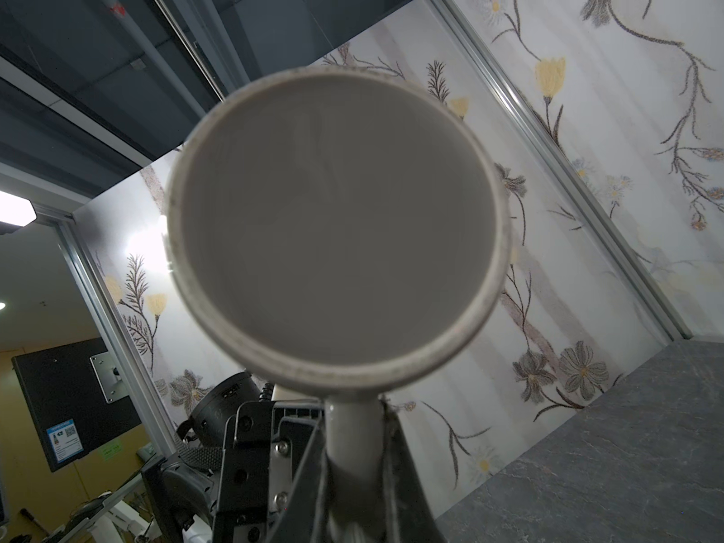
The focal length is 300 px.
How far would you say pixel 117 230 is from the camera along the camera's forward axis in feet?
2.318

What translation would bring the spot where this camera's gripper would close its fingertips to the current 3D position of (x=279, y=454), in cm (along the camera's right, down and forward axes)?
(-4.1, 4.3, 6.8)

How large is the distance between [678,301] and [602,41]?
50.6 cm

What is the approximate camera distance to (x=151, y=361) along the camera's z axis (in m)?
0.684

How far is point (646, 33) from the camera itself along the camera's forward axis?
459 millimetres

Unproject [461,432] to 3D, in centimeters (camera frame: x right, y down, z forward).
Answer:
(21.2, 32.0, 66.8)

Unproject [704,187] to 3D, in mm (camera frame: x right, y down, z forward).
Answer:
(559, -130, 505)

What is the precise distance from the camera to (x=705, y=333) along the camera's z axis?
628 millimetres

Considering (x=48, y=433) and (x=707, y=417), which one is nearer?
(x=707, y=417)

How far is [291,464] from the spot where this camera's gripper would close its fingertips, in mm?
86

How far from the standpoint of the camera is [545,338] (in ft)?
2.265

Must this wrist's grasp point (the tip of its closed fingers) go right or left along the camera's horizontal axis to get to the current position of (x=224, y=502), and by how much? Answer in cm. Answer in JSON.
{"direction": "left", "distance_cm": 6.9}

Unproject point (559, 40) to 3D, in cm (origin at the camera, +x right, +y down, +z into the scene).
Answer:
(37.1, -41.0, 57.1)

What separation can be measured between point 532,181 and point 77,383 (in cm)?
111.9

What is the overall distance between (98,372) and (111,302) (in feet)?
0.550

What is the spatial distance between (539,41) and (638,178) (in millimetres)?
317

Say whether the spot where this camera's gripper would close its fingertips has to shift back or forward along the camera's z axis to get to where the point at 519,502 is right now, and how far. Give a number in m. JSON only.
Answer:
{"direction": "forward", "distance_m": 0.429}

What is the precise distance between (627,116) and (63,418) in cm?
122.2

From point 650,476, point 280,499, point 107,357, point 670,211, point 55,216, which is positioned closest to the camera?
point 280,499

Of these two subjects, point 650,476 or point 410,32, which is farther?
point 410,32

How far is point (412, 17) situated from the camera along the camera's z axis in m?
0.732

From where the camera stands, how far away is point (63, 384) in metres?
0.660

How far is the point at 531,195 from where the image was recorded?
71.2cm

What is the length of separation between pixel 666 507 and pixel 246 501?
51.9 centimetres

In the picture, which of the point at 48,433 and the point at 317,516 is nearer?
the point at 317,516

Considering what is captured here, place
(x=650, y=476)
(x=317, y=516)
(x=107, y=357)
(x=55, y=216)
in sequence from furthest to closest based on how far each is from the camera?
(x=107, y=357) > (x=55, y=216) > (x=650, y=476) > (x=317, y=516)

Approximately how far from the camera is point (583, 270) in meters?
0.702
